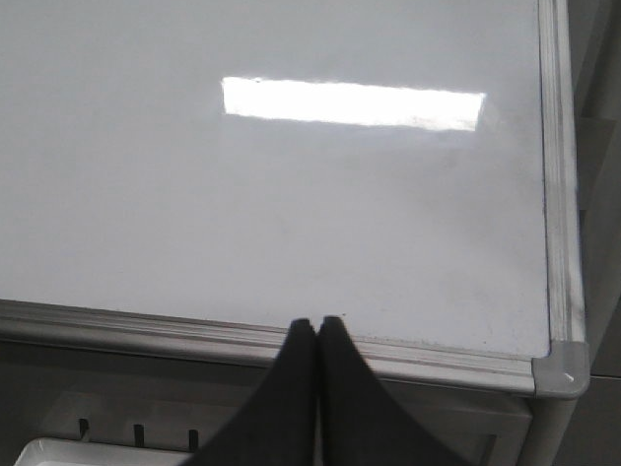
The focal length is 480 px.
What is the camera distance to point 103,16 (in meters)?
0.320

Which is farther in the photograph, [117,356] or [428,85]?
[428,85]

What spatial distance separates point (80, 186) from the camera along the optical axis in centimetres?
29.1

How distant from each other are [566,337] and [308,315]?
0.461 ft

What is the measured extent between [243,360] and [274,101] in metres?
0.160

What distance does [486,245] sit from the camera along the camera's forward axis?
0.939ft

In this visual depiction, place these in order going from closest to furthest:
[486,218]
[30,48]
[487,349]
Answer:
[487,349] → [486,218] → [30,48]

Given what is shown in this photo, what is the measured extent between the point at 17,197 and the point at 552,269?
31.5cm

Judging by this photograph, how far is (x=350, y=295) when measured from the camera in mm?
279

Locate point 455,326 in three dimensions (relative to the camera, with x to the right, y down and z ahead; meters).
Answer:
(0.082, 0.052, 0.272)

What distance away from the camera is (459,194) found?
0.295m

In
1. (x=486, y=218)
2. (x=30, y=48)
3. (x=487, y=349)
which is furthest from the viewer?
(x=30, y=48)

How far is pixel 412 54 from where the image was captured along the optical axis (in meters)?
0.319

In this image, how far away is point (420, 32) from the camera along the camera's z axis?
0.324m

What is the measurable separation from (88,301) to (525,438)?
0.267 meters

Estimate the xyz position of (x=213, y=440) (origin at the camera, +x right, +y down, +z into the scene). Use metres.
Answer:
(-0.014, 0.029, 0.069)

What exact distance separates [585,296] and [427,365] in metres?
0.099

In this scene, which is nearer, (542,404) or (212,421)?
(542,404)

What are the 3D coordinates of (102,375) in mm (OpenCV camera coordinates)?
(-125, 85, 294)

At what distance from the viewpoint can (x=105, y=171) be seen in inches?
11.56

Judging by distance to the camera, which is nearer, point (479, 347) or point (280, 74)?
point (479, 347)

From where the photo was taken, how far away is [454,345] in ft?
0.877

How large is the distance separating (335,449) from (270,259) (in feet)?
0.720
